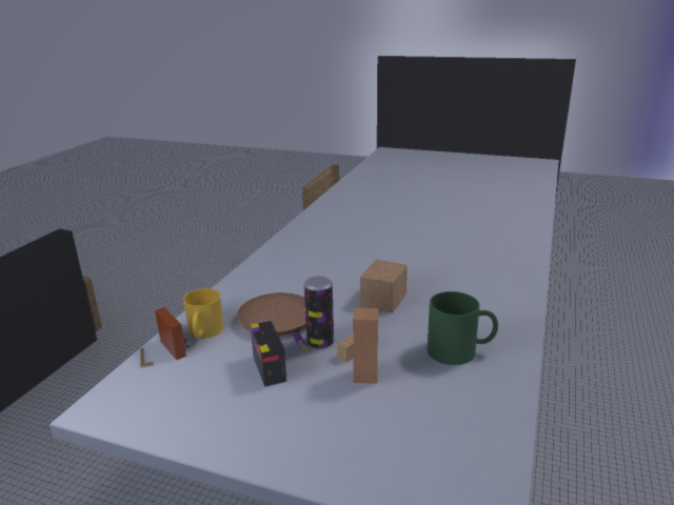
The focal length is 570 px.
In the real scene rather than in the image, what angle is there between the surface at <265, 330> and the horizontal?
0°

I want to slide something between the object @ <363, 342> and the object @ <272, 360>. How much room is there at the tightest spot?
11.7 centimetres

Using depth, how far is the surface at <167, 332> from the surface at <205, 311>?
8.2 centimetres

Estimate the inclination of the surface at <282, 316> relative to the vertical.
90°

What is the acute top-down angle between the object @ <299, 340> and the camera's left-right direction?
69°

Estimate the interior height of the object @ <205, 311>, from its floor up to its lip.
7.3 centimetres

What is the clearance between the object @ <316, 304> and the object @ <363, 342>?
8.2 centimetres

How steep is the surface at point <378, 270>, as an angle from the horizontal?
0°

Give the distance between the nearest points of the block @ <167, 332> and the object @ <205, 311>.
2.4 centimetres

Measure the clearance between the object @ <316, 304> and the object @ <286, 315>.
2.0 centimetres

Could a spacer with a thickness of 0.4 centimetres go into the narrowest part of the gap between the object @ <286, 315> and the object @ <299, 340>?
Yes

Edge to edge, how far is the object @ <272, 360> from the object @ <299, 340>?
4.7 centimetres

